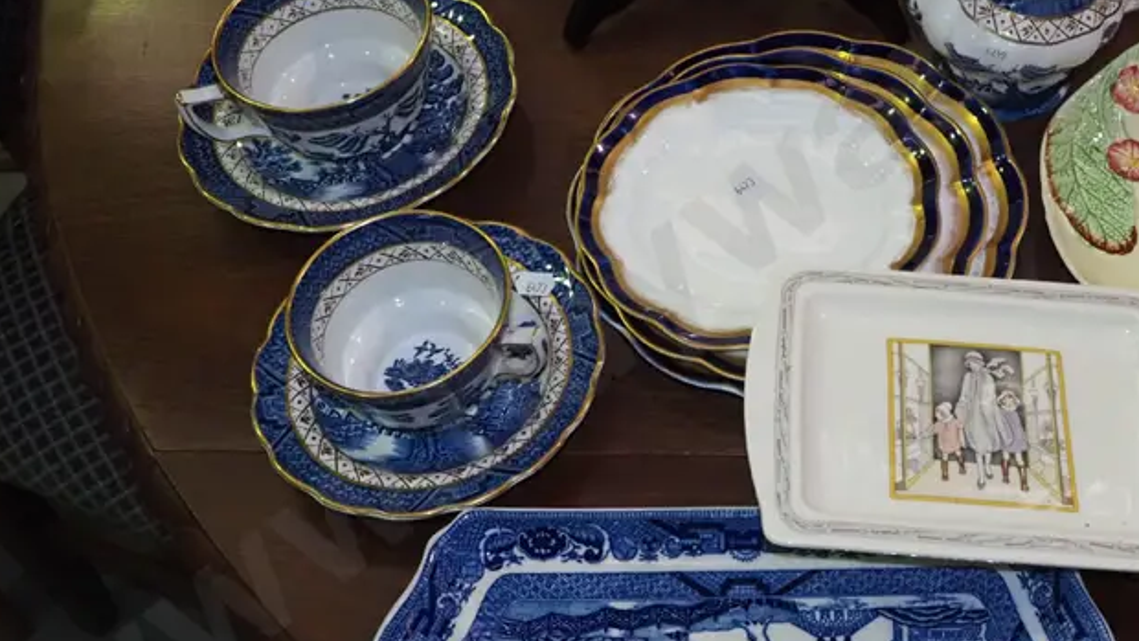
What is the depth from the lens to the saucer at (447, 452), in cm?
70.7
